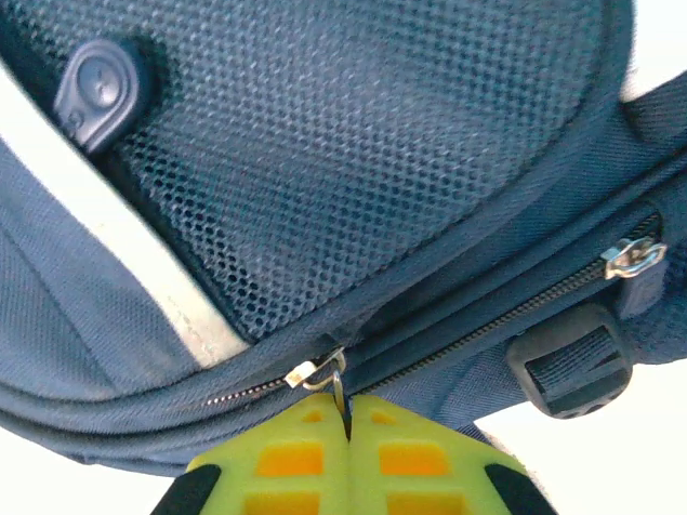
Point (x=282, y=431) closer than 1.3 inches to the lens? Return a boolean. False
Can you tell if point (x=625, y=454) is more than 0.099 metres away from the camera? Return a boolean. True
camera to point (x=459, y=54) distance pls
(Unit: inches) 3.0
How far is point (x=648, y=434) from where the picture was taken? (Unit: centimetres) 19.1
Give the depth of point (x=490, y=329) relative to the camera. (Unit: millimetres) 112
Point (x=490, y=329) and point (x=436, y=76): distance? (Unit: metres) 0.066
